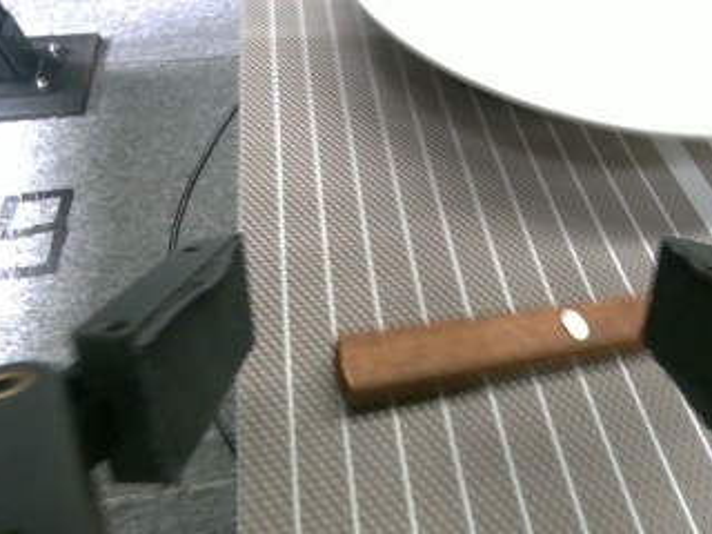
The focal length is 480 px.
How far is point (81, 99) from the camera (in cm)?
111.0
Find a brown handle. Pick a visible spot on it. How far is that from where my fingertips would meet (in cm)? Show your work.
Where the fingertips would meet: at (461, 275), depth ~ 11.2 cm
Brown handle: at (492, 343), depth ~ 12.4 cm
Forward = object depth - fingertip depth = 12.4 - 11.2 = 1.2 cm
Right of the fingertips ~ 0.9 cm
Down from the fingertips ~ 1.8 cm
Distance = sqrt(forward**2 + right**2 + down**2) = sqrt(1.2**2 + 0.9**2 + 1.8**2) = 2.3 cm
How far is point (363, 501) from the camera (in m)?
0.110
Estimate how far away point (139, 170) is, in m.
1.015
